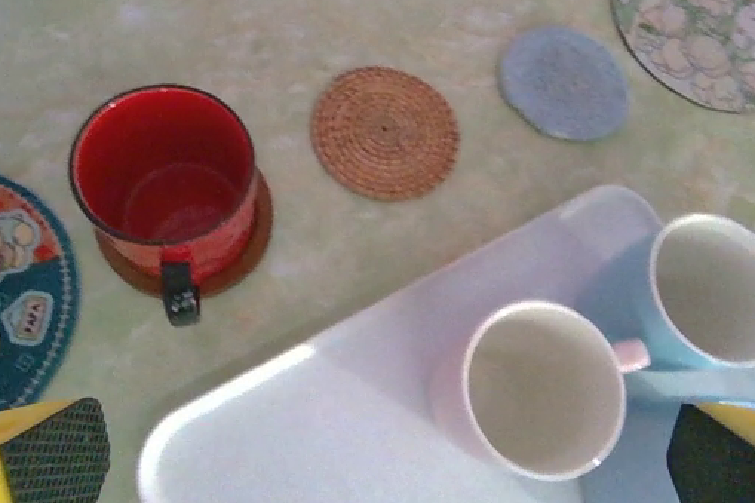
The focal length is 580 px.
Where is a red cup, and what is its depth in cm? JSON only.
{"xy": [162, 163], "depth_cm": 36.1}
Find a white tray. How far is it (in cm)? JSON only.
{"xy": [313, 463], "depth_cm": 33.4}
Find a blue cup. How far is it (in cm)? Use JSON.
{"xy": [699, 290], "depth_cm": 35.6}
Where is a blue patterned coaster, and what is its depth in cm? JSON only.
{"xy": [561, 79], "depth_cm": 46.5}
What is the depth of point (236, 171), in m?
0.34
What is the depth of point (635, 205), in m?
0.43
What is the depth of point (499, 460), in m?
0.26
